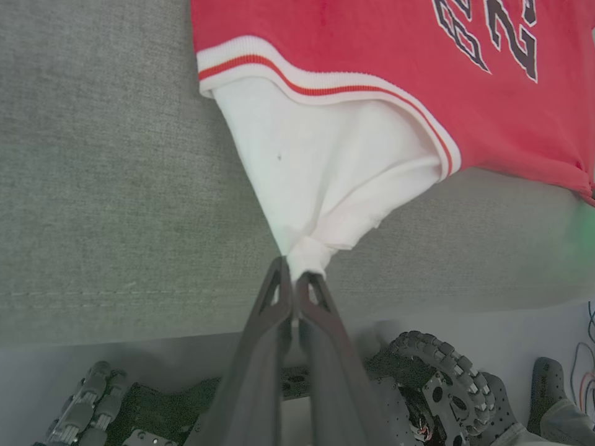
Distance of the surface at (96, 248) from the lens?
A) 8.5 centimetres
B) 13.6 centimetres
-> B) 13.6 centimetres
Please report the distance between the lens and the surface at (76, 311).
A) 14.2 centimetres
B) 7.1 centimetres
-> A) 14.2 centimetres
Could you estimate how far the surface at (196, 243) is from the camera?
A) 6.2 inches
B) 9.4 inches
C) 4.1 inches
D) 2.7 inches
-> A) 6.2 inches
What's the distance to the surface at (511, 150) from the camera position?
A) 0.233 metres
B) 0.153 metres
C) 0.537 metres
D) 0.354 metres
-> A) 0.233 metres
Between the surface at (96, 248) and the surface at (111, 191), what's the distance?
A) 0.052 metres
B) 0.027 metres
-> B) 0.027 metres
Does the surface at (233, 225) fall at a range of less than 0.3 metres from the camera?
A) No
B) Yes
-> B) Yes
